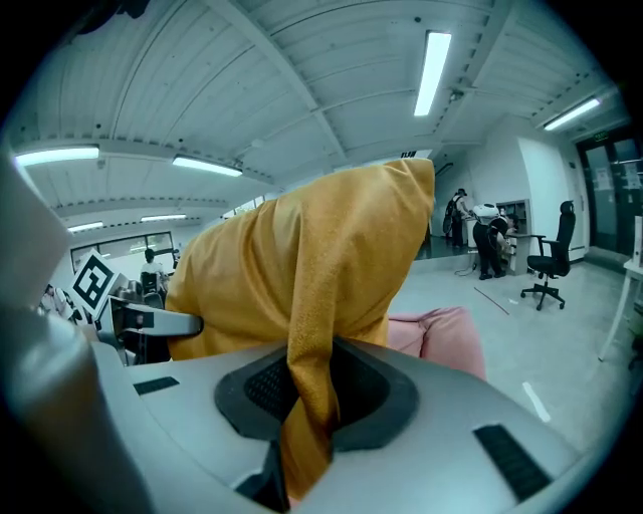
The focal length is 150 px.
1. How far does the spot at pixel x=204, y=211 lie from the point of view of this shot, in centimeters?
It's 385.7 cm away.
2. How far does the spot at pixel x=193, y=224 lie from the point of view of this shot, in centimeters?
It's 433.8 cm away.
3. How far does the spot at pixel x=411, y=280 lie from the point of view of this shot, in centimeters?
It's 270.0 cm away.
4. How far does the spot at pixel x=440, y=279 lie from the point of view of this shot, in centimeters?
It's 237.4 cm away.
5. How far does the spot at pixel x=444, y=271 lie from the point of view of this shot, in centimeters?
It's 266.3 cm away.
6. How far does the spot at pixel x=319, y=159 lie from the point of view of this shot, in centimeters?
It's 299.3 cm away.
